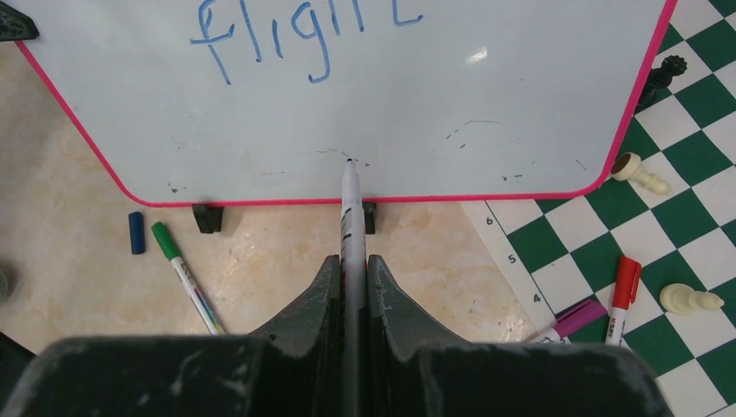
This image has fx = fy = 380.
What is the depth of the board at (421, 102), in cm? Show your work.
True span ≈ 43.2 cm
Opposite edges: (61, 102), (634, 102)
Span in pixels = 634 − 61 = 573 px
Depth = focal length × true span / span in pixels = 380 × 43.2 / 573 = 28.6 cm
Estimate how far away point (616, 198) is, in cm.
31.2
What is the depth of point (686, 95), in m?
0.318
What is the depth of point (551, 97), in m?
0.253
